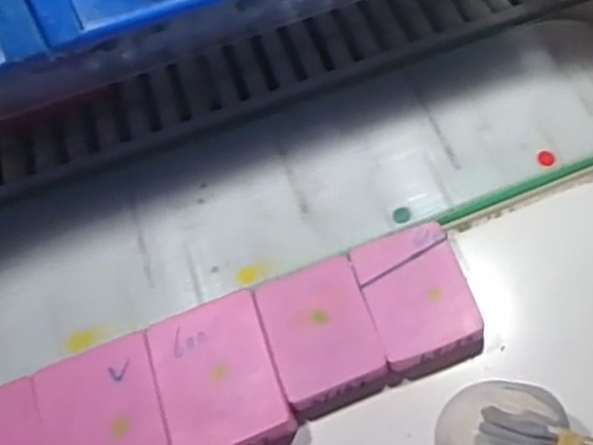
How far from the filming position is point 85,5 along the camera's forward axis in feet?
1.156

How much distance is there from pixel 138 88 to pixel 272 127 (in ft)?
0.337

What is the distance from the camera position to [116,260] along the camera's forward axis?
451 mm

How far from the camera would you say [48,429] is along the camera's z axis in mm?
397

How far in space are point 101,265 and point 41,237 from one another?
48 millimetres

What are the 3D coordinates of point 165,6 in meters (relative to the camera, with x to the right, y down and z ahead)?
(-0.060, -0.104, 0.359)

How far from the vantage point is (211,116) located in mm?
501

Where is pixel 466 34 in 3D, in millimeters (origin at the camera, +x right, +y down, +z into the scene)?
(119, -132, 491)

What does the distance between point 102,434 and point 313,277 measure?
0.415 feet

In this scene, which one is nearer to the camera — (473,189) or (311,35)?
(473,189)

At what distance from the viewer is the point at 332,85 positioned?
0.496m

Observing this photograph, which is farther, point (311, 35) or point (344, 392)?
point (311, 35)

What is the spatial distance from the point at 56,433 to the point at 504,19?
0.366 m

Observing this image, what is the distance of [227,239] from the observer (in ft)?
1.451

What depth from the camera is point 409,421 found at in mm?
381

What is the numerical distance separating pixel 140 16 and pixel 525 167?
230mm

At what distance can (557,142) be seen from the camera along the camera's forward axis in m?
0.426

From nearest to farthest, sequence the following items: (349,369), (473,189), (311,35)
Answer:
(349,369)
(473,189)
(311,35)

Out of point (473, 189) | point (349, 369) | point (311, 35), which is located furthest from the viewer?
point (311, 35)

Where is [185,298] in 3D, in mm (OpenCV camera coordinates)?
(-58, 41, 431)

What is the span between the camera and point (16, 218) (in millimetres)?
490

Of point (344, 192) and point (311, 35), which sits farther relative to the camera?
point (311, 35)

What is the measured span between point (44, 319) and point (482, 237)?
44.6 centimetres
